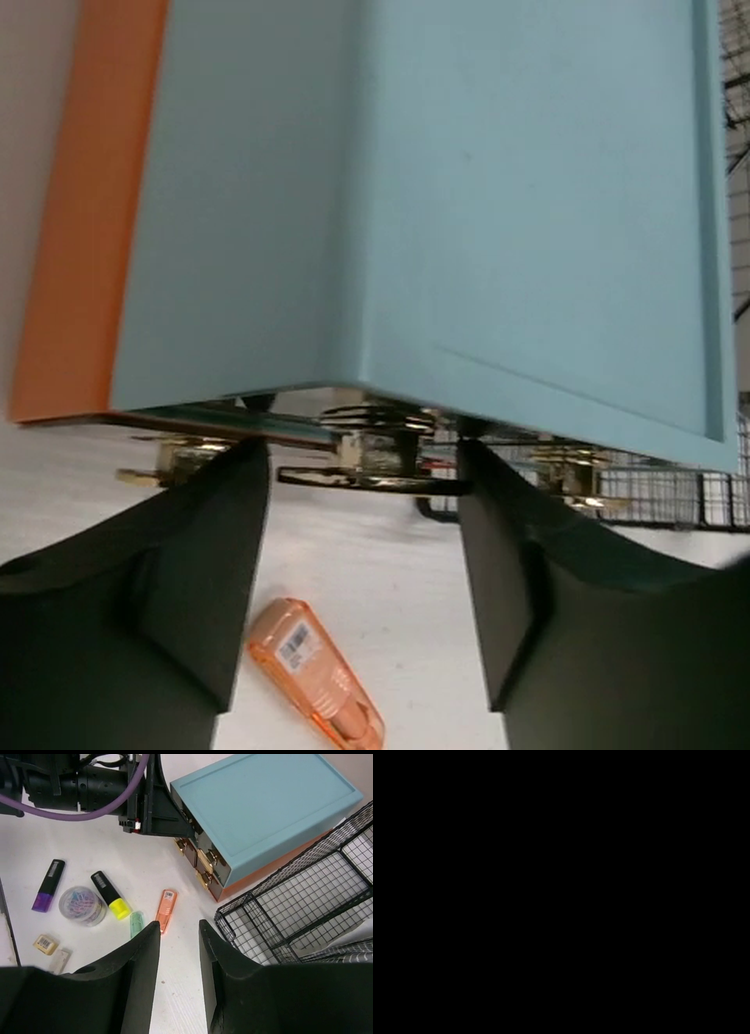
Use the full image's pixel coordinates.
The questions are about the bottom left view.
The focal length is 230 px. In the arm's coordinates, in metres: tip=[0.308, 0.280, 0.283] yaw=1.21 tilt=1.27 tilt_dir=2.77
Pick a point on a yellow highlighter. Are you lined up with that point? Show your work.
Yellow highlighter: at (111, 895)
Spot straight below the gripper: (180, 965)
Offset right in the image ≈ -0.125 m
Offset up in the image ≈ 0.119 m
Image right, in the arm's axes = (cos(yaw), sin(yaw)) = (cos(1.21), sin(1.21)) = (0.353, 0.936)
Image up, in the arm's axes = (-sin(yaw), cos(yaw)) = (-0.936, 0.353)
Move = offset right * image right + offset up * image up = -0.125 * (0.353, 0.936) + 0.119 * (-0.936, 0.353) = (-0.156, -0.075) m
Goal = tip + move = (0.308, 0.280) + (-0.156, -0.075) = (0.152, 0.205) m
Distance to move = sqrt((-0.156)^2 + (-0.075)^2) = 0.173 m
Lined up (within 0.02 m)? 0.173 >= 0.02, so no
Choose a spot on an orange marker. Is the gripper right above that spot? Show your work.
Orange marker: at (165, 908)
Spot straight below the gripper: (180, 965)
Offset right in the image ≈ -0.027 m
Offset up in the image ≈ 0.096 m
Image right, in the arm's axes = (cos(yaw), sin(yaw)) = (cos(1.21), sin(1.21)) = (0.353, 0.936)
Image up, in the arm's axes = (-sin(yaw), cos(yaw)) = (-0.936, 0.353)
Move = offset right * image right + offset up * image up = -0.027 * (0.353, 0.936) + 0.096 * (-0.936, 0.353) = (-0.099, 0.009) m
Goal = tip + move = (0.308, 0.280) + (-0.099, 0.009) = (0.209, 0.289) m
Distance to move = sqrt((-0.099)^2 + 0.009^2) = 0.099 m
Lined up (within 0.02 m)? 0.099 >= 0.02, so no
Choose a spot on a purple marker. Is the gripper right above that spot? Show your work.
Purple marker: at (48, 877)
Spot straight below the gripper: (180, 965)
Offset right in the image ≈ -0.248 m
Offset up in the image ≈ 0.159 m
Image right, in the arm's axes = (cos(yaw), sin(yaw)) = (cos(1.21), sin(1.21)) = (0.353, 0.936)
Image up, in the arm's axes = (-sin(yaw), cos(yaw)) = (-0.936, 0.353)
Move = offset right * image right + offset up * image up = -0.248 * (0.353, 0.936) + 0.159 * (-0.936, 0.353) = (-0.236, -0.176) m
Goal = tip + move = (0.308, 0.280) + (-0.236, -0.176) = (0.072, 0.104) m
Distance to move = sqrt((-0.236)^2 + (-0.176)^2) = 0.294 m
Lined up (within 0.02 m)? 0.294 >= 0.02, so no
